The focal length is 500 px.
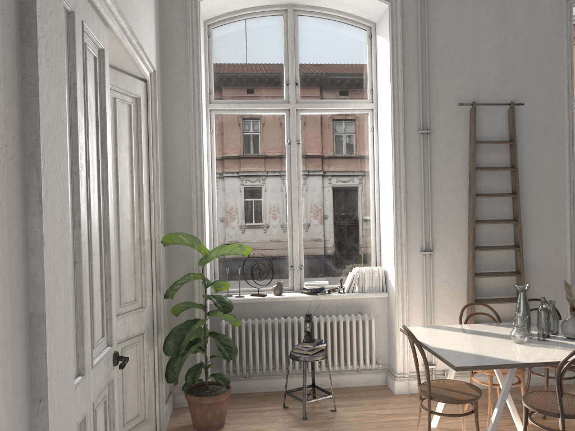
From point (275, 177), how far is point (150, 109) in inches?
65.6

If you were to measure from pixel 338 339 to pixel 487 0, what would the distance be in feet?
11.9

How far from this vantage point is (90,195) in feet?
7.87

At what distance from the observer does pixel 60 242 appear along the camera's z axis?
190cm

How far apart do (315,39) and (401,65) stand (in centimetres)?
101

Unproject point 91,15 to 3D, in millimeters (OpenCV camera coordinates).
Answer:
(-966, -1003, 2450)

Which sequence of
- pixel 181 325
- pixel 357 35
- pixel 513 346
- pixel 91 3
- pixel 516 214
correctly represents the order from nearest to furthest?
pixel 91 3, pixel 513 346, pixel 181 325, pixel 516 214, pixel 357 35

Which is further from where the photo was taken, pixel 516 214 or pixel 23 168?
pixel 516 214

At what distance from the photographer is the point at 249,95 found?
203 inches

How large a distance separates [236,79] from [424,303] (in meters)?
2.94

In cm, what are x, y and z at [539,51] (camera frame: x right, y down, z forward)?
(248, -165, 490)

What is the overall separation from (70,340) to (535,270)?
4435 millimetres

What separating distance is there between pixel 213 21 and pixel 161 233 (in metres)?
2.29

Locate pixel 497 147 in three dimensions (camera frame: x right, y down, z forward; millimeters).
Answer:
(2052, -704, 4871)

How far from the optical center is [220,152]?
5.12 meters

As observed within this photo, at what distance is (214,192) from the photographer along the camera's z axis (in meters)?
5.10

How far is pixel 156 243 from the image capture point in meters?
3.94

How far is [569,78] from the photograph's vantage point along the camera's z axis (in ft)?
16.2

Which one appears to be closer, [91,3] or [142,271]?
[91,3]

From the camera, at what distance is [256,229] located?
517 cm

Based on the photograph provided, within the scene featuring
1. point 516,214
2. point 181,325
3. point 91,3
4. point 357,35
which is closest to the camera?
point 91,3

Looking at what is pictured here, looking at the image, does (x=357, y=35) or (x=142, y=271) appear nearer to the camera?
(x=142, y=271)

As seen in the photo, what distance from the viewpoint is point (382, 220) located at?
517cm
